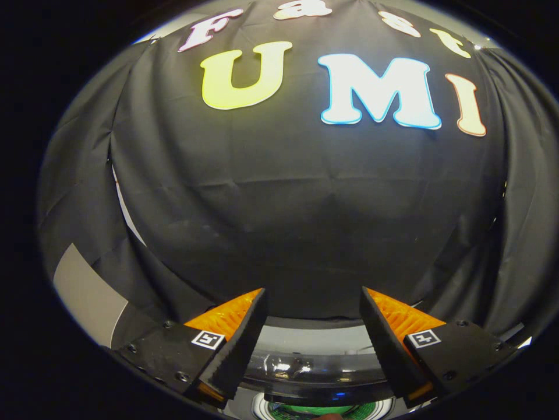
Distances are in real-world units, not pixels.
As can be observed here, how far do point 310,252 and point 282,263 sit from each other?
13.0 cm

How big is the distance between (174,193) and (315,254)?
2.003 ft

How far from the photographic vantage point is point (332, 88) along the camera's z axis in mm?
434

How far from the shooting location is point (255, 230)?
2.202ft

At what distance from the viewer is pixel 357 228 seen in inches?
22.62

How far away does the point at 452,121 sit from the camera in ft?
1.150

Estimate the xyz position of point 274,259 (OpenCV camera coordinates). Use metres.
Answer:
(-0.024, 0.214, 0.710)

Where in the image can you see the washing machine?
(318,361)

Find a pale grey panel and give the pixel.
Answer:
[88, 294]

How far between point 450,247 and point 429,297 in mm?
365

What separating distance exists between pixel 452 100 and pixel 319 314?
49.05 inches

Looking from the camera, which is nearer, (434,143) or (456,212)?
(434,143)

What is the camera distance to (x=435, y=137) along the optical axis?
39.8 centimetres

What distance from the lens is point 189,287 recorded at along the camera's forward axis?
0.964m

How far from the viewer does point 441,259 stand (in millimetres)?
633

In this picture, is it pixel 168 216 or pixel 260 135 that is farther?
pixel 168 216

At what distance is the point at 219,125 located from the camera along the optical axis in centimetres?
55.5

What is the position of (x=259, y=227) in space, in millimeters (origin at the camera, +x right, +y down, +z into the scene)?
(-69, 70, 663)
